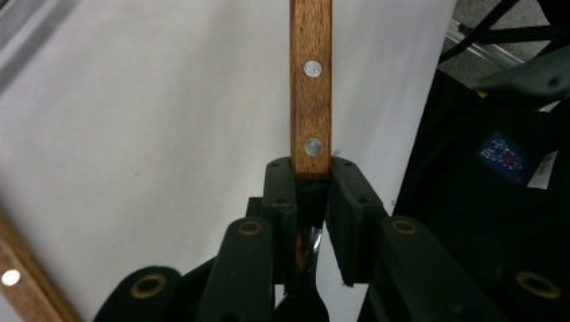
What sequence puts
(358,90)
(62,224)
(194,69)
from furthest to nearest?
1. (358,90)
2. (194,69)
3. (62,224)

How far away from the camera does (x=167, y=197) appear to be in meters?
0.152

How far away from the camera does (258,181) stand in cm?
16.6

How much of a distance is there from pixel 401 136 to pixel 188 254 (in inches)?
5.91

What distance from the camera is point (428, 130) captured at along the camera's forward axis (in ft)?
0.753

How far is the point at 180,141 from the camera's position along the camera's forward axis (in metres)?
0.160

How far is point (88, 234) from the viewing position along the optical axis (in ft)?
0.459

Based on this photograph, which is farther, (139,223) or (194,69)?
(194,69)

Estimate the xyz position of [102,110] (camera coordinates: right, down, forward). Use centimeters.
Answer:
(-9.6, -2.7, 15.3)

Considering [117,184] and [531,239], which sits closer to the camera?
[117,184]

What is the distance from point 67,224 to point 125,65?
8.8 centimetres

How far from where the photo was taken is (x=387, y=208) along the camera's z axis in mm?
181

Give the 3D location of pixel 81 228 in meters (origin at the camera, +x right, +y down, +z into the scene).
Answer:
(-0.098, 0.033, 0.139)

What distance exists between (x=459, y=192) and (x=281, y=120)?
0.465 feet

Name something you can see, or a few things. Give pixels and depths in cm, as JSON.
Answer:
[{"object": "wooden-handled utensil", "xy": [311, 81], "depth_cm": 8.5}]

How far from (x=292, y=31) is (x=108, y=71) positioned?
4.76 inches

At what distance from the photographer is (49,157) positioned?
0.142 m

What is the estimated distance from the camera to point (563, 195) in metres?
0.210
